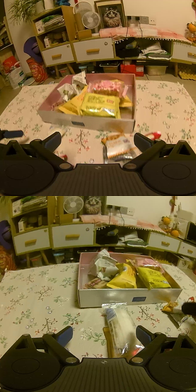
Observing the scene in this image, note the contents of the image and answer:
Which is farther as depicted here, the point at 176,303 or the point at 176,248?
the point at 176,248

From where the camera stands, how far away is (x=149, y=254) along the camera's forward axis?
1101 mm

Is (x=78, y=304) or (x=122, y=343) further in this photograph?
(x=78, y=304)

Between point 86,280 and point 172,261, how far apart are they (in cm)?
146.7

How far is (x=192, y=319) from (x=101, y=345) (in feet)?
0.77

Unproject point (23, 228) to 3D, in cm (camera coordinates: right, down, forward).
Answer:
(-66.8, -58.7, 71.0)

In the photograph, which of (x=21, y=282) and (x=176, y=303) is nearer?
(x=176, y=303)

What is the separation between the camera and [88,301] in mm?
218

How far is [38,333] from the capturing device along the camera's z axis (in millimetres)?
180

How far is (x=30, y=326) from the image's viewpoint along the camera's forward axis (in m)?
0.19

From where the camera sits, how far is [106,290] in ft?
0.67

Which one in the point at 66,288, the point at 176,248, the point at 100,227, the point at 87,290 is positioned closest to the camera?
the point at 87,290

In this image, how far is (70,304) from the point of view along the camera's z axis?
24.0 cm

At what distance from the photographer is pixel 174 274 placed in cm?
37.5

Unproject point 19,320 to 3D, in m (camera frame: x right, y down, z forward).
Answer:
(-0.173, 0.054, 0.198)

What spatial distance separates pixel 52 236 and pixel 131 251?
76.1 cm

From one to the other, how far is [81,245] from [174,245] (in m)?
1.04

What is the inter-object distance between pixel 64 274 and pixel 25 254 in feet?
2.94

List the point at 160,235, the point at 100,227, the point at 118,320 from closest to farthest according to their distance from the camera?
the point at 118,320 → the point at 100,227 → the point at 160,235

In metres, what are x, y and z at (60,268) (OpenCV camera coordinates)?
(-0.128, -0.087, 0.357)

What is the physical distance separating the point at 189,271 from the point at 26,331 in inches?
70.73

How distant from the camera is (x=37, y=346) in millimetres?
83

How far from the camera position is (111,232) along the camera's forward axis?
0.85 meters
